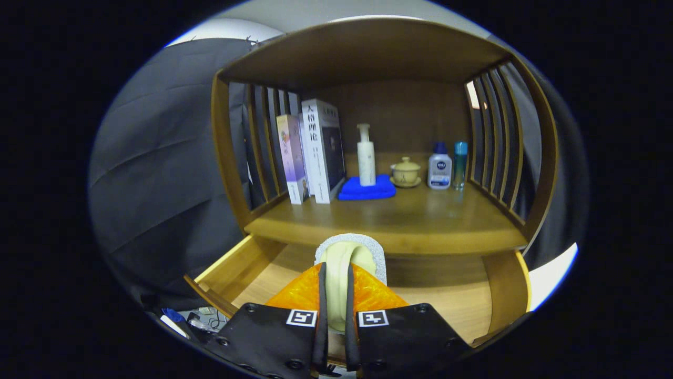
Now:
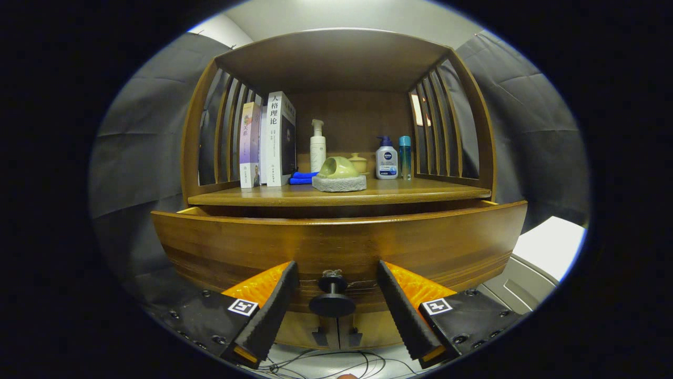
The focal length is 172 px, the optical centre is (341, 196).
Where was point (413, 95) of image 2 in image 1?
[470, 88]
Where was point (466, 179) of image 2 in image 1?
[510, 216]
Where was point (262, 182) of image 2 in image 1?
[311, 194]
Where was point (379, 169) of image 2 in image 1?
[431, 179]
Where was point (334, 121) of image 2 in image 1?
[382, 117]
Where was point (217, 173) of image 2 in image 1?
[265, 188]
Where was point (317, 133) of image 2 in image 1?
[364, 139]
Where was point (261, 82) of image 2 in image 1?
[290, 81]
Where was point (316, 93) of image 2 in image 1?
[358, 84]
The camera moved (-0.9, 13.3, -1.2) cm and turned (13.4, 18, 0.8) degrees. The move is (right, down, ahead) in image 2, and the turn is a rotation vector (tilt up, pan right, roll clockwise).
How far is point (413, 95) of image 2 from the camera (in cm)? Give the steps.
In image 1: (470, 88)
Lens distortion: too large to triangulate
Estimated depth ≈ 44.9 cm
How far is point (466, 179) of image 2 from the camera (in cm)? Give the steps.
In image 1: (510, 216)
Lens distortion: too large to triangulate
Estimated depth ≈ 28.1 cm
